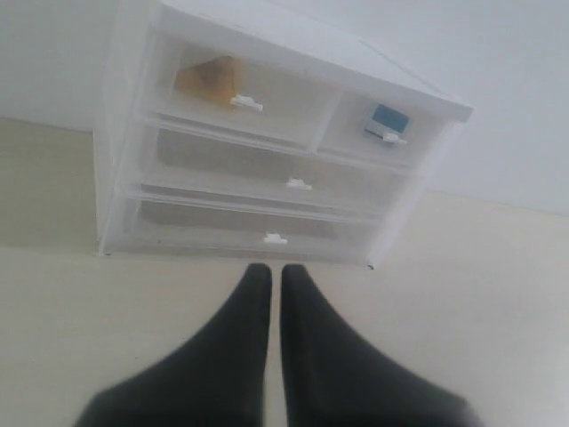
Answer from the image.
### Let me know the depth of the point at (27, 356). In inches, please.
~12.1 inches

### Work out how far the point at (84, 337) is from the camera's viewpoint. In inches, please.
~13.3 inches

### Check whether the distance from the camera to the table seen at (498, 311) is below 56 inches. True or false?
true

